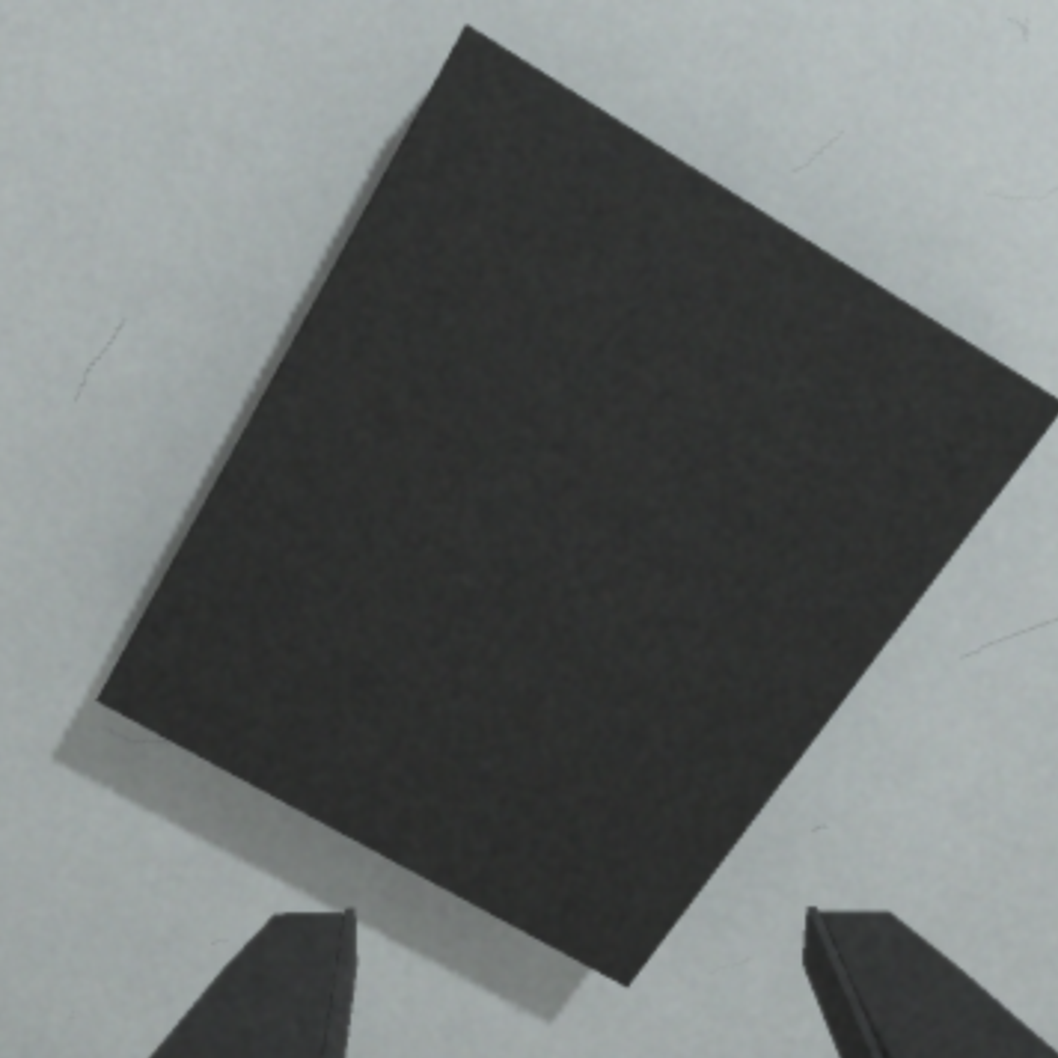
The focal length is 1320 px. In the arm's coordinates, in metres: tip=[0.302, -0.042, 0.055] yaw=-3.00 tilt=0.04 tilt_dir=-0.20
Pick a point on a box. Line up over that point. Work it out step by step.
Box: pixel (566, 518)
Spot straight below the gripper: (550, 525)
Gap right in the picture ≈ 0.003 m
Gap up in the picture ≈ 0.002 m
Picture right, in the arm's axes = (cos(yaw), sin(yaw)) = (cos(-3.00), sin(-3.00)) = (-0.990, -0.141)
Picture up, in the arm's axes = (-sin(yaw), cos(yaw)) = (0.141, -0.990)
Move = gap right × picture right + gap up × picture up = 0.003 × (-0.990, -0.141) + 0.002 × (0.141, -0.990) = (-0.003, -0.002) m
Goal = tip + move = (0.302, -0.042) + (-0.003, -0.002) = (0.299, -0.044) m
Length of the move = √((-0.003)² + (-0.002)²) = 0.004 m
Already lined up (within 0.02 m)? 0.004 < 0.02, so yes
